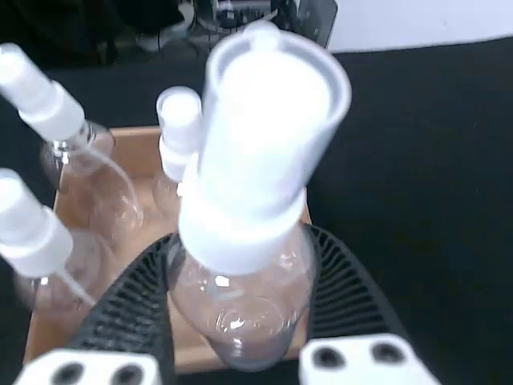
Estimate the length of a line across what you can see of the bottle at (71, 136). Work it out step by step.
Physical size ≈ 3.2 cm
Edge pixels: (40, 154), (95, 123)
Size in pixels = √((95 - 40)² + (154 - 123)²) = 63 px
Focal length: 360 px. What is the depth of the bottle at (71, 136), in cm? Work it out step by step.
Depth = focal length × physical size / size in pixels = 360 × 3.2 / 63 = 18.3 cm
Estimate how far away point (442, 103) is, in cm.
35.2
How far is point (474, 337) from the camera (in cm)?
24.3
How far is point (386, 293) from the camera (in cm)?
25.3
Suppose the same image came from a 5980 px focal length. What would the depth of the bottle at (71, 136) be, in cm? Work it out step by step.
Depth = focal length × physical size / size in pixels = 5980 × 3.2 / 63 = 303.7 cm
